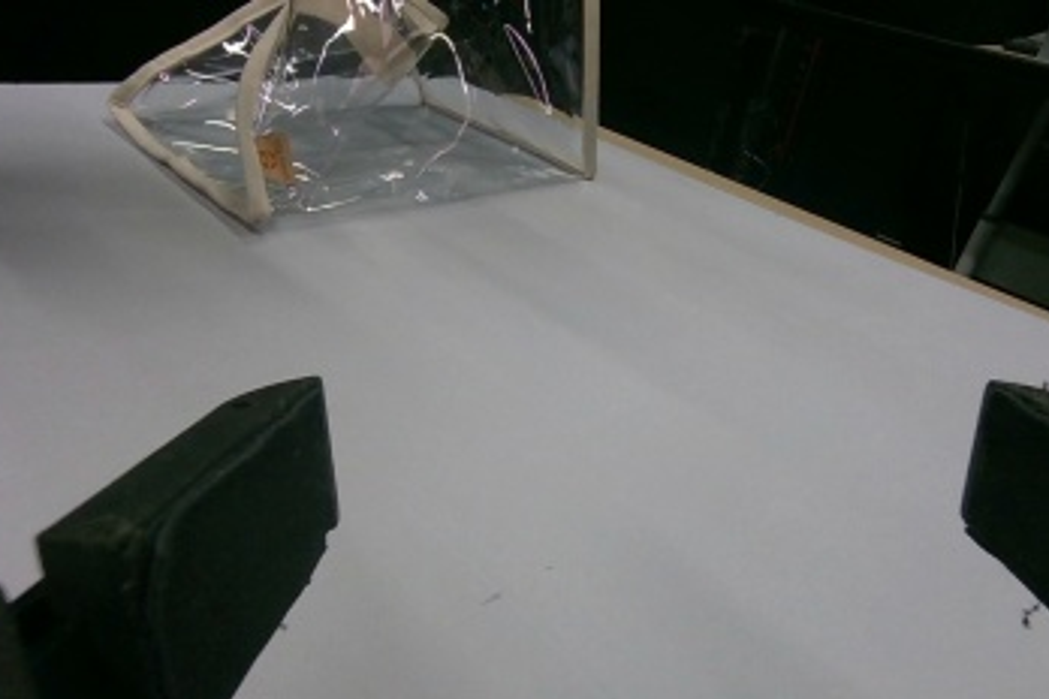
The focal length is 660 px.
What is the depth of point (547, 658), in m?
0.164
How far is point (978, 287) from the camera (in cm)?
42.9
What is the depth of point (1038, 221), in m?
1.426
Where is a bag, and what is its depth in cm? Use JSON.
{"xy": [330, 103], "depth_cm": 41.8}
